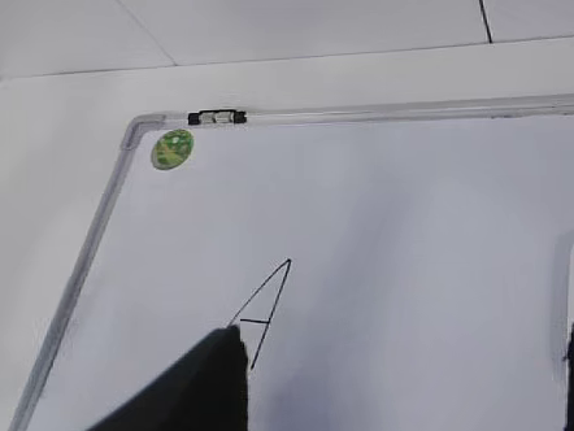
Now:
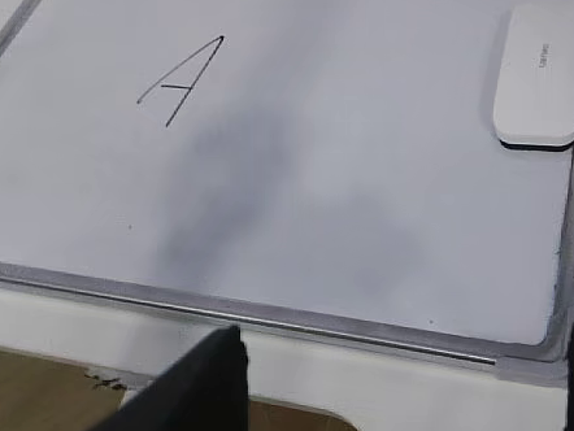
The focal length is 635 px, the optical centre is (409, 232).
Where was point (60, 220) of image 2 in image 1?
out of view
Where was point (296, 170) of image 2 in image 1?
[380, 425]
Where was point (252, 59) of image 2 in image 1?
[321, 288]
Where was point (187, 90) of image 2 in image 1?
[265, 325]
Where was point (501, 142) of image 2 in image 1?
out of view
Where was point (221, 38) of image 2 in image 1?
[288, 262]
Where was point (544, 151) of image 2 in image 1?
out of view
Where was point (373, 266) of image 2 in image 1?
out of view
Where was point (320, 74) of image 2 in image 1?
[387, 307]
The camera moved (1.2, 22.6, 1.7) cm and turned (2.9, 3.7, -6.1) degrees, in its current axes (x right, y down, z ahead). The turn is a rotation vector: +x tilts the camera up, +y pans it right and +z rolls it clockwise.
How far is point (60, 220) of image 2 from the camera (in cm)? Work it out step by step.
Match in image 1: out of view, so can't triangulate
Depth: about 51.4 cm
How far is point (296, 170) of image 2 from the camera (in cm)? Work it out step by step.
Match in image 1: (380, 425)
Lens distortion: small
Corrected for the turn = (380, 425) rotated by (-2.9, -3.7, 6.1) degrees = (315, 455)
Disparity in y = 455 - 170 = 285 px
Pixels from centre = 455 - 232 = 223 px
Depth = (focal length * move down - pixels from centre * move ahead) / disparity = (635 * 22.6 - 223 * 1.7) / 285 = (14351 - 379.1) / 285 = 13971.9 / 285 = 49.0 cm
